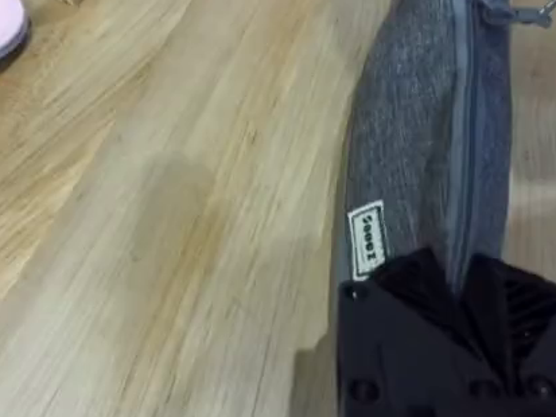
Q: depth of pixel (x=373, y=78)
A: about 26.4 cm
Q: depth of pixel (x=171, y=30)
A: about 35.0 cm
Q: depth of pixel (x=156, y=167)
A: about 29.5 cm
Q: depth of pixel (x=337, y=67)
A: about 33.7 cm
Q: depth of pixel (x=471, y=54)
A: about 22.3 cm
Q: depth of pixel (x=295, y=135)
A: about 30.8 cm
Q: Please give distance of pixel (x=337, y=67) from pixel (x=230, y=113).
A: about 8.2 cm
